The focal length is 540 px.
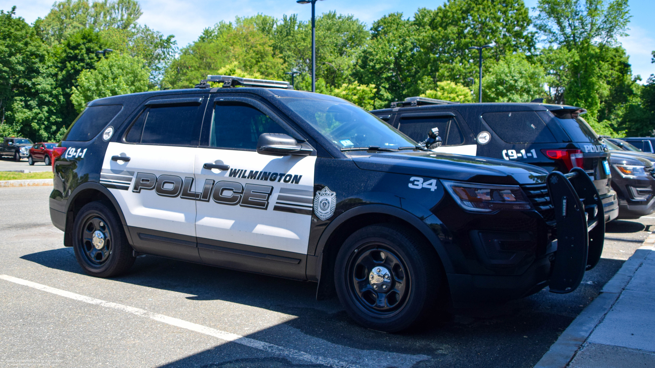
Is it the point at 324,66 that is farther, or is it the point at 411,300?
the point at 324,66

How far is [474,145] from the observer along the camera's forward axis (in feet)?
23.6

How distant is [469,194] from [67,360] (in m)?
2.78

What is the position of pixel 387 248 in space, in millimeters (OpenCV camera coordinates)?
(421, 452, 3748)

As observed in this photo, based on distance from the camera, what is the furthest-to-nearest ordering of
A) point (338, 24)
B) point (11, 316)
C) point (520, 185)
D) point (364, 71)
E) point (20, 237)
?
point (338, 24), point (364, 71), point (20, 237), point (11, 316), point (520, 185)

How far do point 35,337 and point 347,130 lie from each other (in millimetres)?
2795

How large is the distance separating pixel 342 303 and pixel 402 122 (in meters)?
4.39

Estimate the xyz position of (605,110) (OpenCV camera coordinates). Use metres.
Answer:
(34.07, -9.00, 65.56)

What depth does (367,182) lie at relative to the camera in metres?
3.83

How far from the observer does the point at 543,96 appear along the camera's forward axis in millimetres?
50000

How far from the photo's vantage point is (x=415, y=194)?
12.0 ft

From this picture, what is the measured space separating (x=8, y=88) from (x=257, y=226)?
1894 inches

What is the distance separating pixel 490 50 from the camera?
49.3 meters

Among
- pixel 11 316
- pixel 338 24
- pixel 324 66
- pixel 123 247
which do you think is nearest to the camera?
pixel 11 316

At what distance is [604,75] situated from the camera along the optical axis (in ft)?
177

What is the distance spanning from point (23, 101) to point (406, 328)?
51261 mm

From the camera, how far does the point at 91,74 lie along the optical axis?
4081cm

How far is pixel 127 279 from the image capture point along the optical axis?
5441 millimetres

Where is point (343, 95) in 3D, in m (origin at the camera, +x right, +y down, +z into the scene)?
(0.90, -5.05, 30.67)

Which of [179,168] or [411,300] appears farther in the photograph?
[179,168]

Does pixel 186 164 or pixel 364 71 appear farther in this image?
pixel 364 71

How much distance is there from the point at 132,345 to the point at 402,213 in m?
2.04

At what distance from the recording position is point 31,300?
15.2 ft
